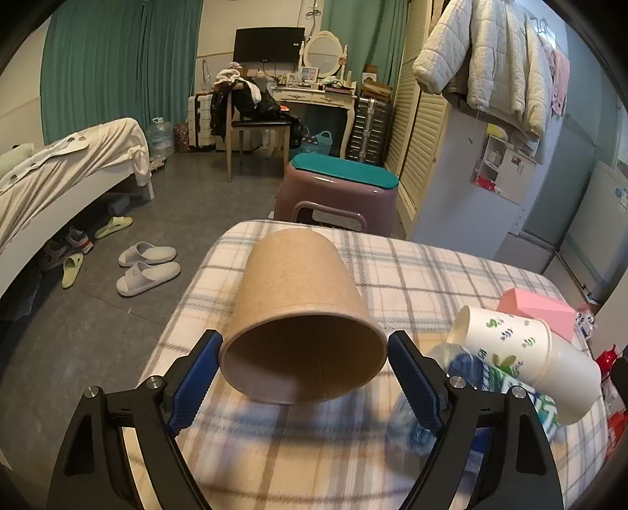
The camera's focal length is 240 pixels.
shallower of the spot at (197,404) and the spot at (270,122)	spot at (197,404)
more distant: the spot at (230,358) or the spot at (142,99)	spot at (142,99)
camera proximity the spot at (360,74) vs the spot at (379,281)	spot at (379,281)
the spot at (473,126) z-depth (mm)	741
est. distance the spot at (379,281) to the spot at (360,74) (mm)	2463
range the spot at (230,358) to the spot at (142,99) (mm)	3780
